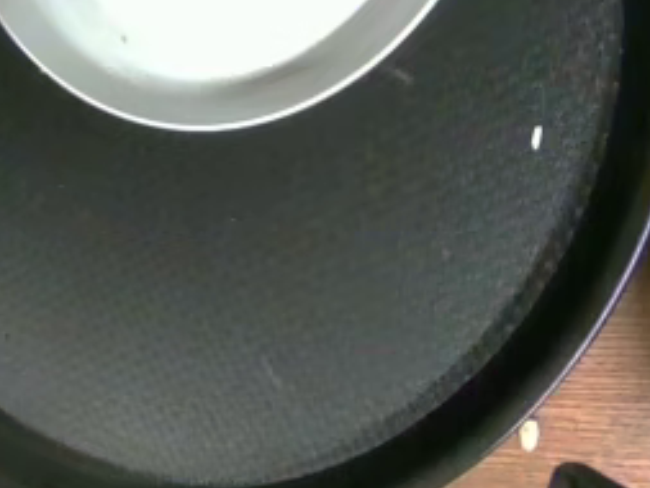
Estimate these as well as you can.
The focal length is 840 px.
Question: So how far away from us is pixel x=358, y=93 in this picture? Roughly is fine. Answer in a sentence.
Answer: Its depth is about 11 in.

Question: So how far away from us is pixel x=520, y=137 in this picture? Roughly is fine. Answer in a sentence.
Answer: Its depth is about 10 in.

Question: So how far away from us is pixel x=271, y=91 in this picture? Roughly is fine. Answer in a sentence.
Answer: Its depth is about 10 in.

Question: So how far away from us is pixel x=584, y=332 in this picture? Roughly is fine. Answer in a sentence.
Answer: Its depth is about 10 in.

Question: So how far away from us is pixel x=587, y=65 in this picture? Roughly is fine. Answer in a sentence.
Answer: Its depth is about 10 in.

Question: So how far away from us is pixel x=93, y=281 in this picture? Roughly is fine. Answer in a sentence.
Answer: Its depth is about 12 in.

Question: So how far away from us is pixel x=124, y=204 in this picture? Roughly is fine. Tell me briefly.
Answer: Depth: 12 in.

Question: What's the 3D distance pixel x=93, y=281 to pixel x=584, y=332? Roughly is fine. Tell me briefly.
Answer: Straight line: 7 in.

